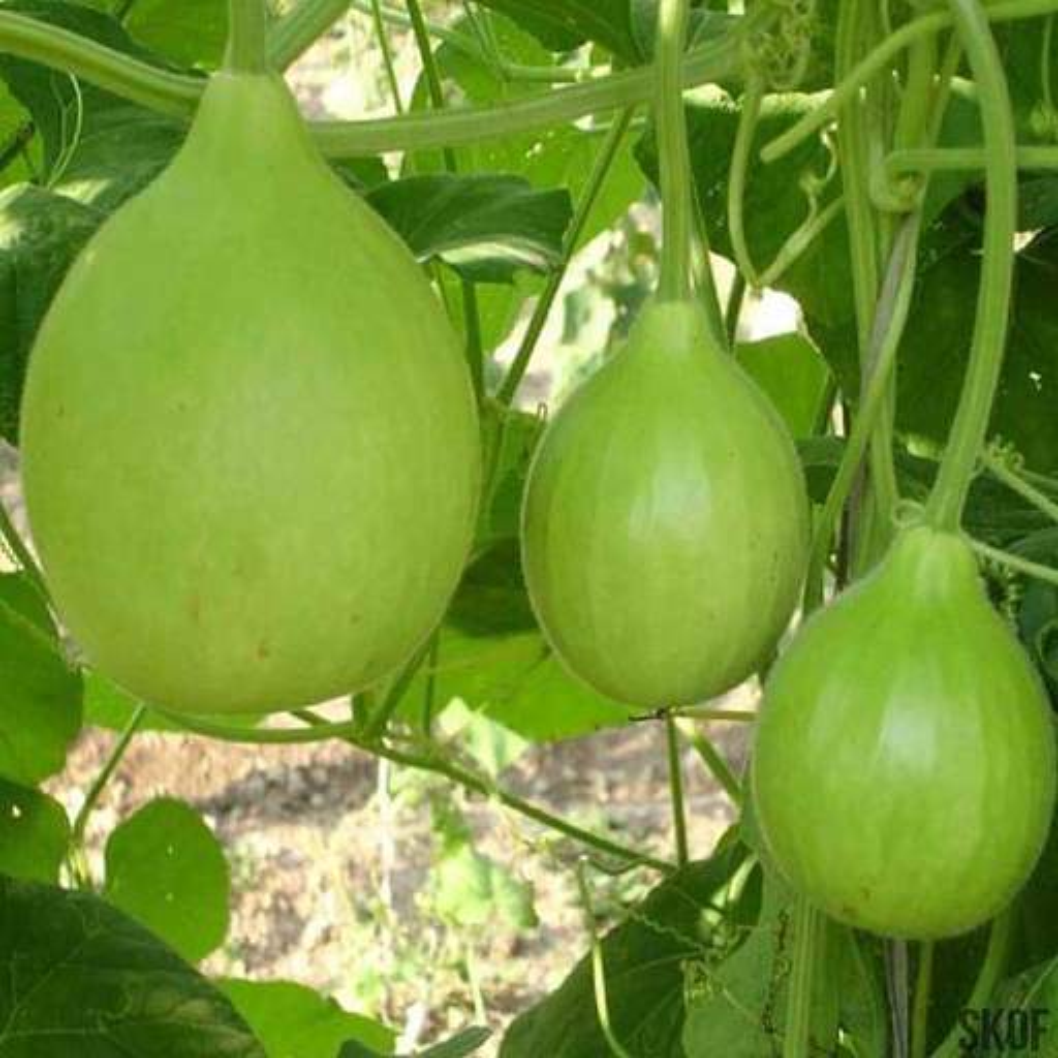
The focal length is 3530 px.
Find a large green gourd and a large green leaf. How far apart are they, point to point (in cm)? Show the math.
Large green gourd: pixel (246, 426), depth ~ 109.7 cm
Large green leaf: pixel (478, 222), depth ~ 146.3 cm
Offset in the image plane ~ 11.6 cm
Depth offset = 146.3 - 109.7 = 36.6 cm
Straight-line distance = sqrt(offset in the image plane**2 + depth offset**2) = sqrt(11.6**2 + 36.6**2) = 38.4 cm
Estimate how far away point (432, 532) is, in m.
1.127
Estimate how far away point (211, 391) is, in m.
1.096
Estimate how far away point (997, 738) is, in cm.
116.9
